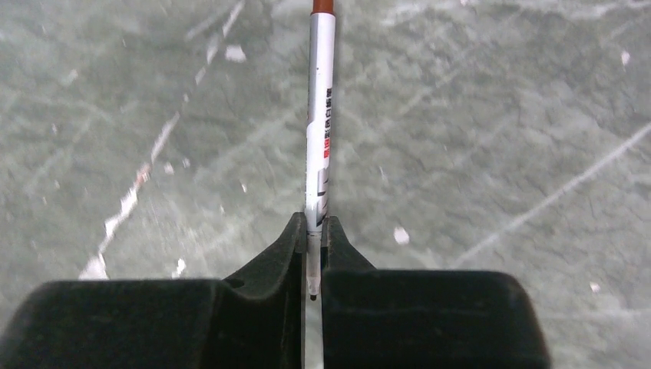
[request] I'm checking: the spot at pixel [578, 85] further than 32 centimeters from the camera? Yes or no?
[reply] no
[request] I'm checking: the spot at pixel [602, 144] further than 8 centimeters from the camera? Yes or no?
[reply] yes
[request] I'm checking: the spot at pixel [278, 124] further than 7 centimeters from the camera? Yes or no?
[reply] yes
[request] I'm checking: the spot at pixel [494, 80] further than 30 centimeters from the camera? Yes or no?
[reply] no
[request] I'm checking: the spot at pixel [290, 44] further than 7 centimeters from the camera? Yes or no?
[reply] yes
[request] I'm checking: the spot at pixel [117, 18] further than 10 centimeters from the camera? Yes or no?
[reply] yes
